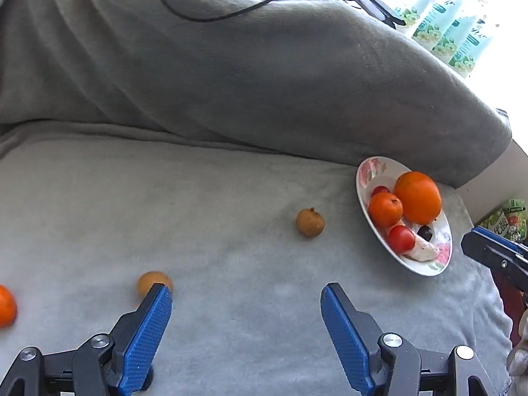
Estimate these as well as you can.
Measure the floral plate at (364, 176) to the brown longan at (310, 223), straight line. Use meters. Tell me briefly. About 0.120 m.
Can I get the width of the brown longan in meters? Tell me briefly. About 0.031 m, judging by the image.
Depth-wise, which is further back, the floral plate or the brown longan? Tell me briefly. The floral plate is further.
